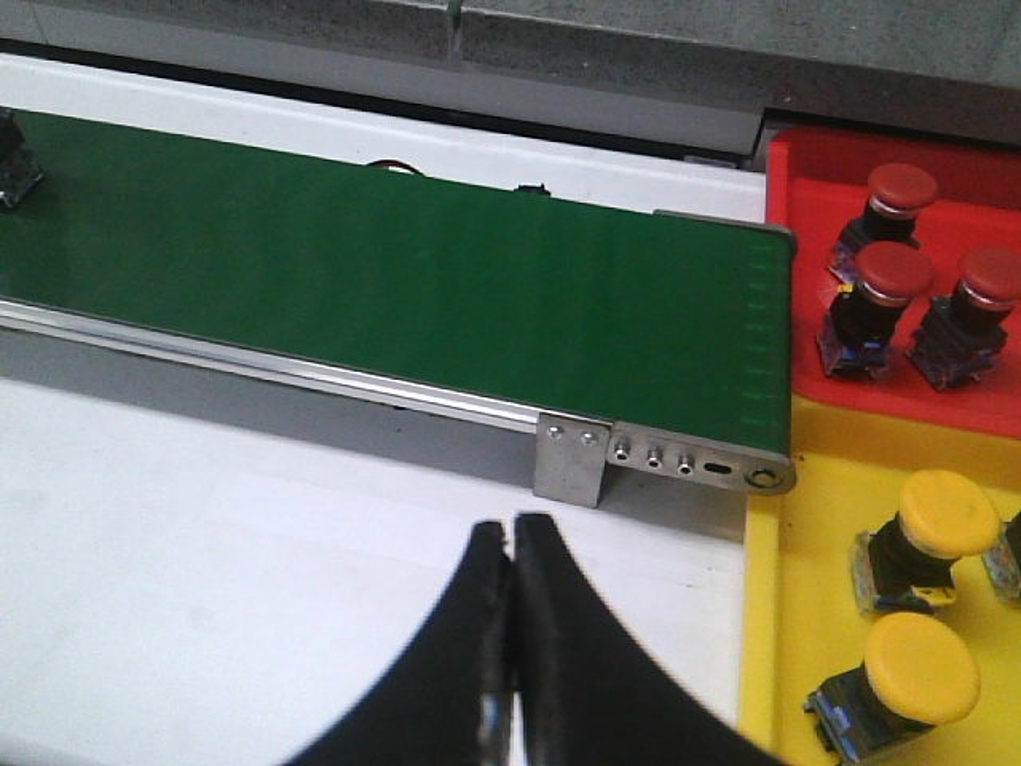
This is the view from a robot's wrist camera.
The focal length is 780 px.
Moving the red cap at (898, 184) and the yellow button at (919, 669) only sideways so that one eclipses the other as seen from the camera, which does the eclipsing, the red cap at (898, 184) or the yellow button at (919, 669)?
the yellow button
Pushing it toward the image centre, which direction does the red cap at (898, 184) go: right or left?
left
